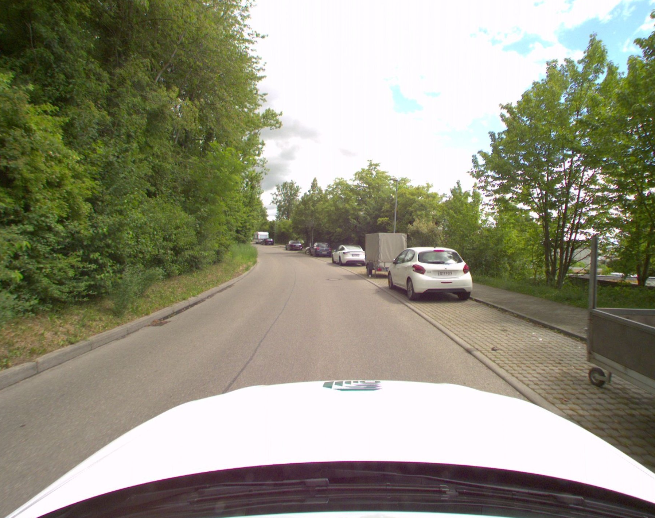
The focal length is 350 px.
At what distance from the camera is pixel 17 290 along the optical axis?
5.48 meters

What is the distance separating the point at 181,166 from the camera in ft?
47.4

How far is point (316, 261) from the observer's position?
3080 centimetres

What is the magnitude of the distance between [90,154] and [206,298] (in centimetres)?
545

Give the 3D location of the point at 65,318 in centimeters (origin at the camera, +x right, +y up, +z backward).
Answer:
(-429, -95, -613)

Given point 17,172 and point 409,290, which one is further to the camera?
point 409,290

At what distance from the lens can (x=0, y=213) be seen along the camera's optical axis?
523 centimetres

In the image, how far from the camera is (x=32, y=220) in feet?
18.3

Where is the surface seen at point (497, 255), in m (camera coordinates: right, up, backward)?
(8.19, 0.14, -16.44)

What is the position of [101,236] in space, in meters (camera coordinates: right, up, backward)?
(-4.11, 0.42, -6.71)

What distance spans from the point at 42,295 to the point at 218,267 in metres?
10.7

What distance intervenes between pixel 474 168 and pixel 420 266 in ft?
19.7

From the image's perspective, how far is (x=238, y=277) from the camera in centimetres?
1624

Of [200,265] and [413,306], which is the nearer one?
[413,306]

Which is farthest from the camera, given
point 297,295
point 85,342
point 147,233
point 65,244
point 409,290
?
point 297,295

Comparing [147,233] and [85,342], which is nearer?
[85,342]

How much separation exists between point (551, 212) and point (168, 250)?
12.7 meters

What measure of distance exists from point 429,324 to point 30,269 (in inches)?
260

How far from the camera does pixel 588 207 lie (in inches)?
394

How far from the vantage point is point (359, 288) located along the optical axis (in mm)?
12894

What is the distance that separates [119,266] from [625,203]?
44.1 ft

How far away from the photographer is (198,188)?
15.4 m

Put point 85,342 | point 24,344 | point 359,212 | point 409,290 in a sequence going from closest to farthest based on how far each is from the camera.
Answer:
point 24,344
point 85,342
point 409,290
point 359,212
